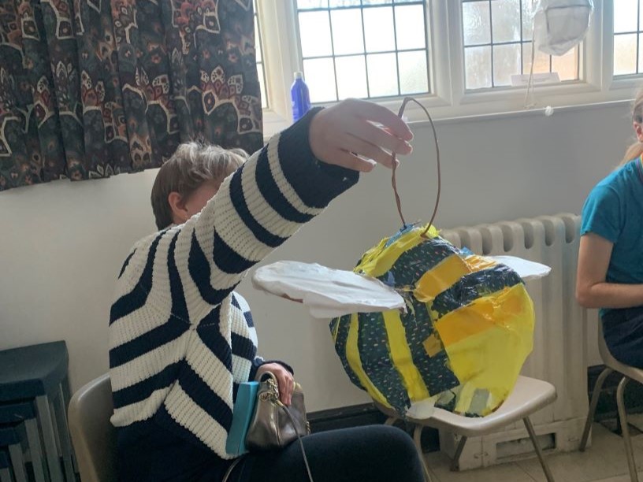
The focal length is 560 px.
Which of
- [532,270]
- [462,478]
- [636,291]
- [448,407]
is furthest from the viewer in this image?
[462,478]

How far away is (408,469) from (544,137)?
1.44 meters

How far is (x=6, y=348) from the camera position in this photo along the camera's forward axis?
5.84 feet

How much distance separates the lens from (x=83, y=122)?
1.63 m

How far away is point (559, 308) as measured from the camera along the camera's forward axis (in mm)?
1926

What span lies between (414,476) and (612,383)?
5.05ft

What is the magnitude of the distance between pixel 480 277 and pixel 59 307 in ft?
4.60

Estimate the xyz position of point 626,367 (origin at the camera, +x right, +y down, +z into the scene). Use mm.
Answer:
(906, 376, 1679)

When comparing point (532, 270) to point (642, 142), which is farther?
point (642, 142)

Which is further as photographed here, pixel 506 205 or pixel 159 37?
pixel 506 205

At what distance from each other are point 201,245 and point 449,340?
0.43 m

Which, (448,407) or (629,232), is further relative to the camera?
(629,232)

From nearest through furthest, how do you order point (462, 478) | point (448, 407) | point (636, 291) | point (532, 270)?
point (448, 407)
point (532, 270)
point (636, 291)
point (462, 478)

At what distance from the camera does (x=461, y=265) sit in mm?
1002

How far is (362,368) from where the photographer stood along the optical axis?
117 centimetres

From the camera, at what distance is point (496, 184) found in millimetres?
2025

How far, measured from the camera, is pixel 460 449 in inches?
75.5

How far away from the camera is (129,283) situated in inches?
37.6

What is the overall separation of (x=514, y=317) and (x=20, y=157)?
4.75 ft

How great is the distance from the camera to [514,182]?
2.04m

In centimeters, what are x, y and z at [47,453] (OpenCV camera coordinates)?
(-73, 56, 150)

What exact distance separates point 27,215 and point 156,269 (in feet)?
3.53

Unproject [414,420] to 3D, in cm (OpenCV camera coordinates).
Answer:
(24, 46, 145)
